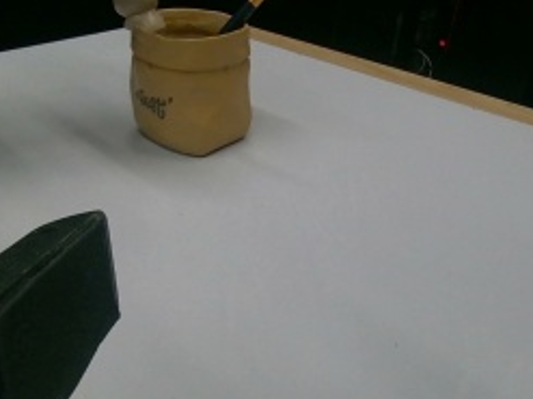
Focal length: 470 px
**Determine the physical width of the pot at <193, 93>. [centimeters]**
7.8 centimeters

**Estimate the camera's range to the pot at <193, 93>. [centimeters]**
28.6 centimeters

